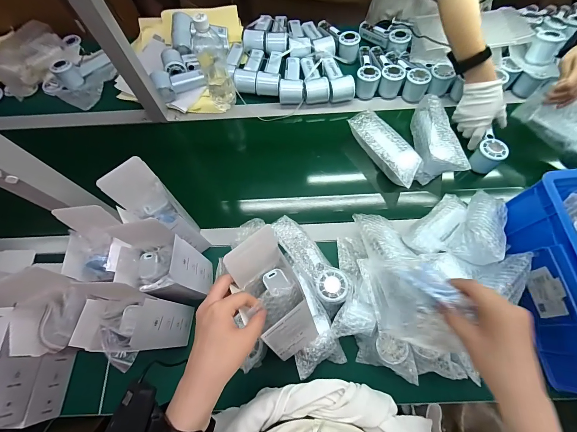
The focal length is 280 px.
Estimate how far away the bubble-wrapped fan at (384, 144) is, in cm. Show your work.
Endpoints: (351, 117), (411, 184)
True span ≈ 20.9 cm
Span in pixels = sqrt((411 - 351)^2 + (184 - 117)^2) = 90 px
Distance = focal length * true span / span in pixels = 280 * 20.9 / 90 = 65.0 cm
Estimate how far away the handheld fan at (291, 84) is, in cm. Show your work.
Endpoints: (291, 57), (291, 105)
True span ≈ 12.6 cm
Span in pixels = 105 - 57 = 48 px
Distance = focal length * true span / span in pixels = 280 * 12.6 / 48 = 73.5 cm
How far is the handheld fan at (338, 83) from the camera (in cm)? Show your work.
Endpoints: (333, 57), (344, 102)
True span ≈ 12.0 cm
Span in pixels = sqrt((344 - 333)^2 + (102 - 57)^2) = 46 px
Distance = focal length * true span / span in pixels = 280 * 12.0 / 46 = 73.0 cm
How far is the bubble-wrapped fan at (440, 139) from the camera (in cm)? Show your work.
Endpoints: (427, 94), (453, 171)
True span ≈ 18.8 cm
Span in pixels = sqrt((453 - 427)^2 + (171 - 94)^2) = 81 px
Distance = focal length * true span / span in pixels = 280 * 18.8 / 81 = 65.0 cm
